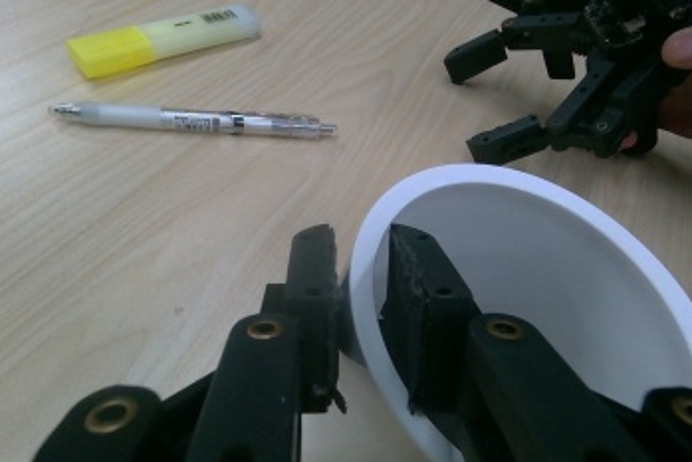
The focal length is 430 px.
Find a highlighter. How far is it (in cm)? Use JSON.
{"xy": [108, 52], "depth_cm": 23.4}
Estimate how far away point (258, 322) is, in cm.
7.4
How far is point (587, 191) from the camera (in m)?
0.27
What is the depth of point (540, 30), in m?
0.27
